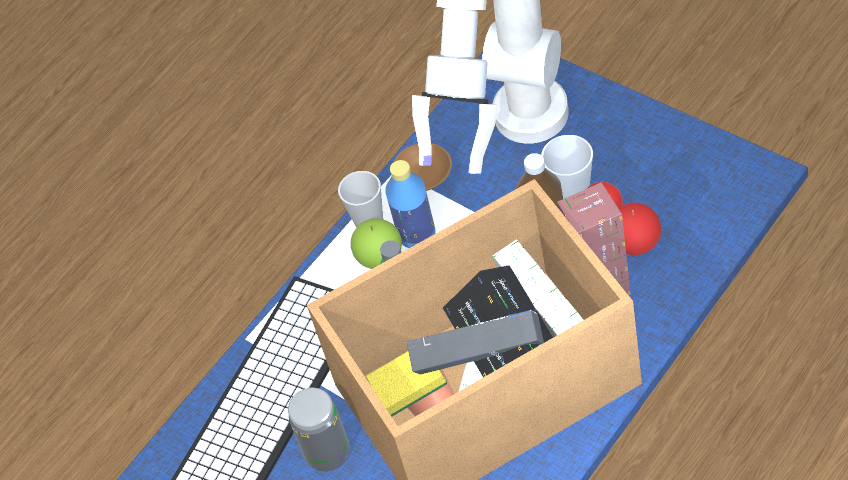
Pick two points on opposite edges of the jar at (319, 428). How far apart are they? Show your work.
Real span ≈ 6.8 cm
Endpoints: (296, 438), (340, 420)
Span in pixels = √((340 − 296)² + (438 − 420)²) = 48 px
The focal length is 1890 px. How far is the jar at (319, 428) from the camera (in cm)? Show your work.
Distance = focal length × real span ÷ span in pixels = 1890 × 6.8 ÷ 48 = 267.8 cm
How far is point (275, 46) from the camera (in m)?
4.362
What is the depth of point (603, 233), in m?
2.720
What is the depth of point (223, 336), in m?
3.911
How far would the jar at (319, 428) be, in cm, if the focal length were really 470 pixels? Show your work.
Distance = focal length × real span ÷ span in pixels = 470 × 6.8 ÷ 48 = 66.6 cm
